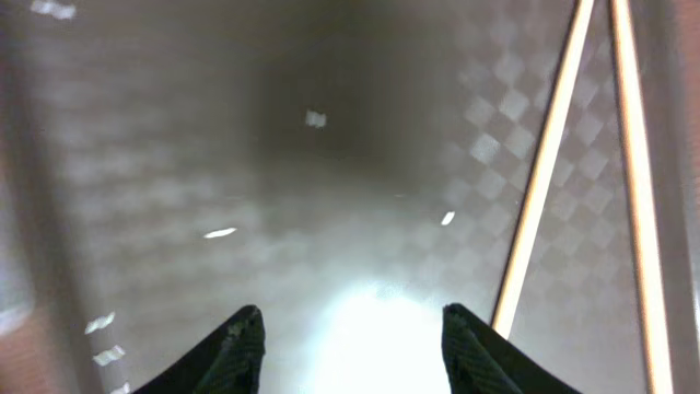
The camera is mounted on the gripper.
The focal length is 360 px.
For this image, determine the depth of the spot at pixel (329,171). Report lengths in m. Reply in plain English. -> In this image, the depth of the spot at pixel (329,171) is roughly 0.169 meters.
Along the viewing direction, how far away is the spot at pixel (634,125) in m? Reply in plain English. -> Relative to the camera, the spot at pixel (634,125) sits at a depth of 0.173 meters.
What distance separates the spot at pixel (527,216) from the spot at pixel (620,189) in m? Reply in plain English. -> Between the spot at pixel (527,216) and the spot at pixel (620,189), the distance is 0.049 meters.
